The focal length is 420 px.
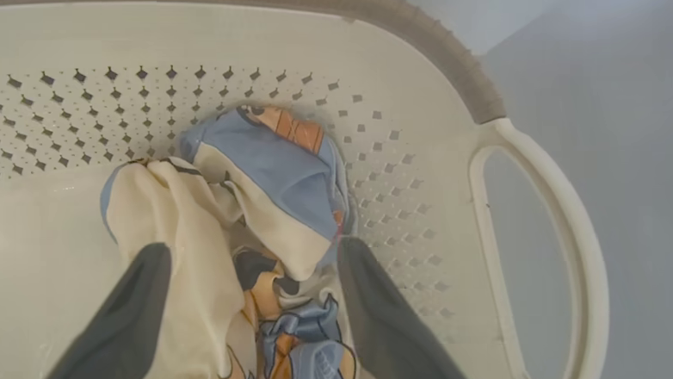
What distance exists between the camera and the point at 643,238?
1.235 feet

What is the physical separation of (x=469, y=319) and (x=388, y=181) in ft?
0.20

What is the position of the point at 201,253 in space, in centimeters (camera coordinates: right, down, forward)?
(-5.0, 2.4, 15.1)

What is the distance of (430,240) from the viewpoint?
0.589 feet

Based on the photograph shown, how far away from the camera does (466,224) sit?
166mm

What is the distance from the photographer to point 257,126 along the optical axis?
0.18 meters

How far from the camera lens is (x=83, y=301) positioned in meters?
0.22

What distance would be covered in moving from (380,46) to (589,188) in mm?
283

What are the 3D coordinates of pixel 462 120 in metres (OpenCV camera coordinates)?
(0.044, -0.025, 0.157)

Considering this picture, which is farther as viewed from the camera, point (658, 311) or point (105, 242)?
point (658, 311)

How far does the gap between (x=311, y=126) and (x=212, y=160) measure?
4.5cm

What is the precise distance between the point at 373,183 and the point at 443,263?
0.150 ft

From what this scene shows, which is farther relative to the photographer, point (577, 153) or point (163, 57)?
point (577, 153)

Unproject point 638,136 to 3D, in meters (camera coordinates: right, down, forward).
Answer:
(0.259, -0.046, 0.399)

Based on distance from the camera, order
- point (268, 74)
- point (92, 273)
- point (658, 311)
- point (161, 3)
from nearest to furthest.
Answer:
point (161, 3) < point (268, 74) < point (92, 273) < point (658, 311)

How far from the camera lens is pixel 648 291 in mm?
367

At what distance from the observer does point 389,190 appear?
0.631ft

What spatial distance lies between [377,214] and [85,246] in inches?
6.47

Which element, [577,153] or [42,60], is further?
[577,153]

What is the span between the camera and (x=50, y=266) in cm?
21.3

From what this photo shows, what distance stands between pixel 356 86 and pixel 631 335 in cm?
31.8

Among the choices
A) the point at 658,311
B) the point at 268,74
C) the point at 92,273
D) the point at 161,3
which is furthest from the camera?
the point at 658,311

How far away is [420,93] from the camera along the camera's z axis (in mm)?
161
